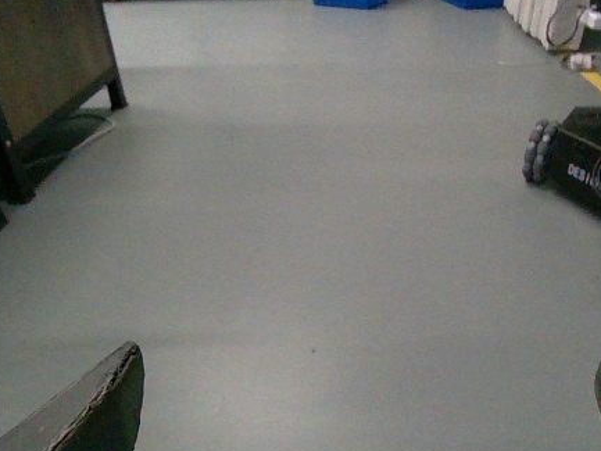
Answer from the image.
The camera depth at point 57,417 is 8 cm.
The distance separating point 39,415 and point 99,450 is roughly 1 cm.
The distance from the camera to point 39,415 is 8 cm.
From the viewpoint of this photo, point 58,439 is 7 cm away.
Point 99,450 sits 8 cm from the camera.
